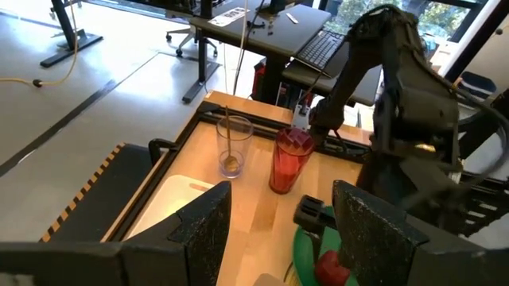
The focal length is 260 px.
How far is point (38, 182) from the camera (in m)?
1.487
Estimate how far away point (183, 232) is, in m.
0.063
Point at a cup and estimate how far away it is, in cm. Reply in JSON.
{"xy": [294, 144], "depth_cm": 58.0}
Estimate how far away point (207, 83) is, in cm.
245.1
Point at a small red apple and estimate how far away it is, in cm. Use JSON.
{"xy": [331, 273], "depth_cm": 44.9}
